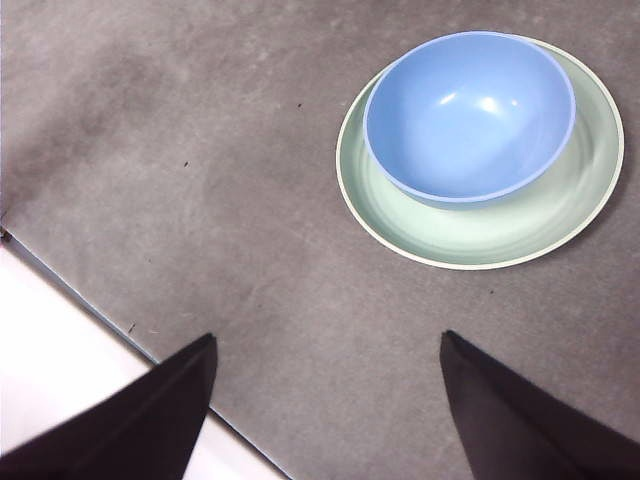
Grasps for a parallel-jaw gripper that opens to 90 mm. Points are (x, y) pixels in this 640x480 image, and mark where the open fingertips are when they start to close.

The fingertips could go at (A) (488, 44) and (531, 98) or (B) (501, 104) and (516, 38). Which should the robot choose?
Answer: B

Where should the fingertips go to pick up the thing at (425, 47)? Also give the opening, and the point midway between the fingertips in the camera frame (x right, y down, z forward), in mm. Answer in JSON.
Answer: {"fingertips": [[396, 228], [436, 183]], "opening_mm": 46, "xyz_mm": [65, -24, 333]}

